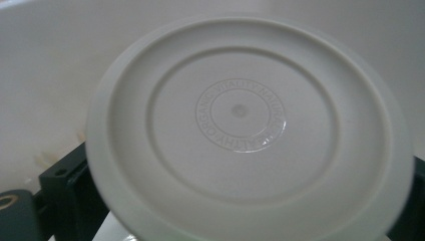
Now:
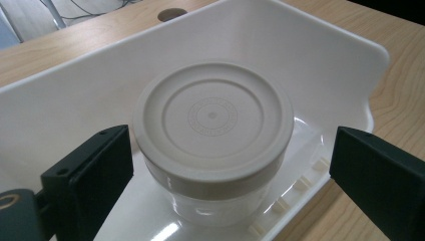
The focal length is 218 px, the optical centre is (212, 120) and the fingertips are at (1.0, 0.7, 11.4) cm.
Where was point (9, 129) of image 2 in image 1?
out of view
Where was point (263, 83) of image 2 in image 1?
[335, 60]
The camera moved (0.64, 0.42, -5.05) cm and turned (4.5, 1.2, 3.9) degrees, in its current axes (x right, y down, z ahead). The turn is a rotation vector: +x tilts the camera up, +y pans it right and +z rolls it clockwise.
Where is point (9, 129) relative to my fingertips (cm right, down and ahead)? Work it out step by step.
In image 1: out of view, so can't triangulate
Depth ≈ 13.0 cm
Right of the camera = (x - centre x) * depth / focal length = (9 - 212) * 13.0 / 218 = -12.1 cm
Down from the camera = (y - centre y) * depth / focal length = (129 - 120) * 13.0 / 218 = 0.5 cm
Offset = (right, down, depth) - fingertips = (-12.1, 0.5, 13.0) - (1.0, 0.7, 11.4) = (-13.1, -0.2, 1.6) cm
Would the fingertips close on that exact spot? no
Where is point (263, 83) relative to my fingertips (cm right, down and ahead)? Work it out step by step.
In image 1: (335, 60)
Lens distortion: small
Without the rotation = (335, 60) rotated by (-4.5, -1.2, -3.9) degrees = (323, 71)
Parallax in x = 323 - 263 = 60 px
Pixels from centre = 323 - 212 = 111 px
Depth = (focal length * move right - pixels from centre * move ahead) / parallax = (218 * 0.64 - 111 * (-5.05)) / 60 = (139.52 - (-560.55)) / 60 = 700.07 / 60 = 11.7 cm
Right of the camera = (x - centre x) * depth / focal length = (263 - 212) * 11.7 / 218 = 2.7 cm
Down from the camera = (y - centre y) * depth / focal length = (83 - 120) * 11.7 / 218 = -2.0 cm
Offset = (right, down, depth) - fingertips = (2.7, -2.0, 11.7) - (1.0, 0.7, 11.4) = (1.7, -2.7, 0.3) cm
Would the fingertips close on that exact spot? no
